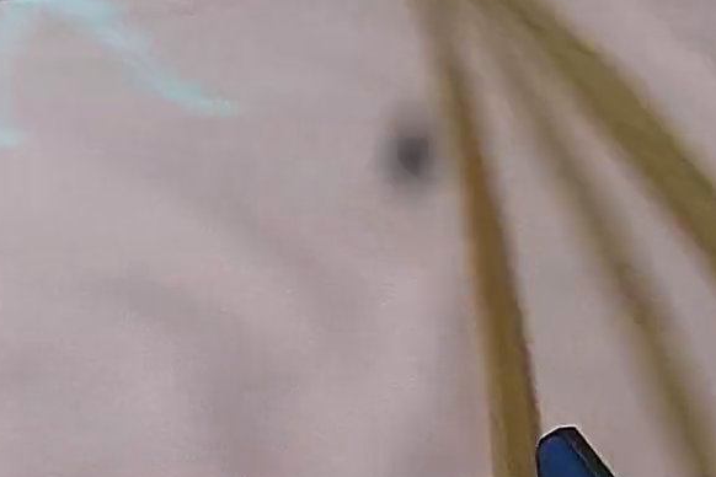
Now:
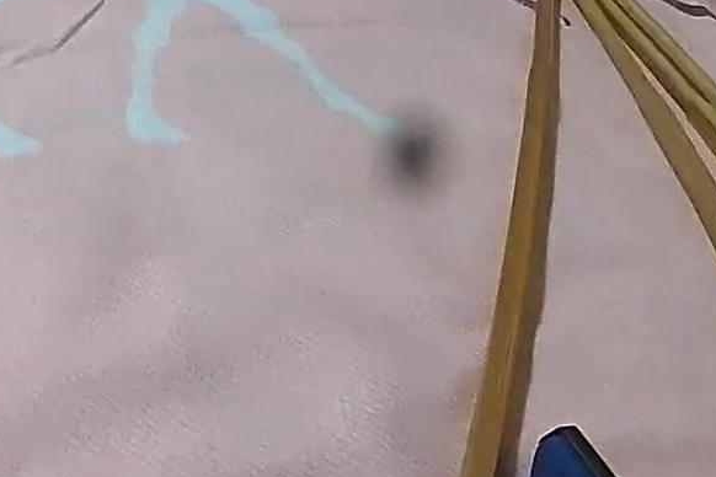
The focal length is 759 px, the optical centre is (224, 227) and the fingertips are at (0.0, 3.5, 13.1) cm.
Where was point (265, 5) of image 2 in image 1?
[115, 1]
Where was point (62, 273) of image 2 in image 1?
out of view
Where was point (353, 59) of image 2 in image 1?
[199, 45]
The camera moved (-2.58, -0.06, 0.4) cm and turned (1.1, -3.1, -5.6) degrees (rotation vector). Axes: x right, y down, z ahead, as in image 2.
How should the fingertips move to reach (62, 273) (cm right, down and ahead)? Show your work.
Match in image 1: out of view, so can't triangulate
Depth by eye ≈ 14.2 cm
Right of the camera = (x - centre x) · depth / focal length = (62 - 224) · 14.2 / 759 = -3.0 cm
Down from the camera = (y - centre y) · depth / focal length = (273 - 227) · 14.2 / 759 = 0.9 cm
From the fingertips = (right, down, depth) - fingertips = (-3.0, 0.9, 14.2) - (0.0, 3.5, 13.1) = (-3.0, -2.6, 1.1) cm
Between the fingers? no
